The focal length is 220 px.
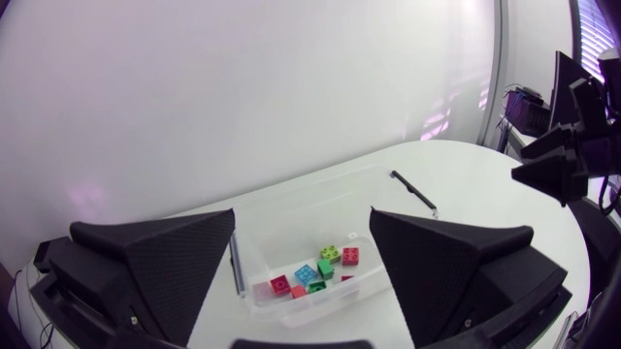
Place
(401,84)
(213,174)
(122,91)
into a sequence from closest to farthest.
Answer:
(122,91)
(213,174)
(401,84)

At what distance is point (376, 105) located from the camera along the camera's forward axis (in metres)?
0.683

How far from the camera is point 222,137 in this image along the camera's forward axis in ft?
1.754

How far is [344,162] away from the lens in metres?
0.715

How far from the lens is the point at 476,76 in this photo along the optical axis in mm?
871

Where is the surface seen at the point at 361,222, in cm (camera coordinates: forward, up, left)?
(42.9, -13.3, -12.4)

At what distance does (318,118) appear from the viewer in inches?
24.49

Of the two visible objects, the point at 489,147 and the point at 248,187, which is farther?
the point at 489,147

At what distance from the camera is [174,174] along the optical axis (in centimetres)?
52.2

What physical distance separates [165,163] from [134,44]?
1.030ft

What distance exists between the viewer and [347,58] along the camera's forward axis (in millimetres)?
566

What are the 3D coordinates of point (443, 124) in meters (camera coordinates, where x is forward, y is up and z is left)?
(0.905, 0.164, -0.696)

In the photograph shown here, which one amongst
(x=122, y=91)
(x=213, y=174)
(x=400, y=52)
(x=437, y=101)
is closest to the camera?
(x=122, y=91)

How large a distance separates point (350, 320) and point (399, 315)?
3.47 inches

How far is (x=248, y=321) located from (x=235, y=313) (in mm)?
31

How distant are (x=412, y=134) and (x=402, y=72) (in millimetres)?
284

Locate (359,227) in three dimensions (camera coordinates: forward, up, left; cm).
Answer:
(43.4, -14.5, -12.2)

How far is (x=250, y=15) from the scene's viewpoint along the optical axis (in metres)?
0.418

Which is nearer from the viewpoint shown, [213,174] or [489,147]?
[213,174]

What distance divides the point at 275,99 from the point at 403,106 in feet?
1.582

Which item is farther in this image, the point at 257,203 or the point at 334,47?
the point at 334,47

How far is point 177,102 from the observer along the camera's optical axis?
0.446 meters

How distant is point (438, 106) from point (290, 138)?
2.285 ft
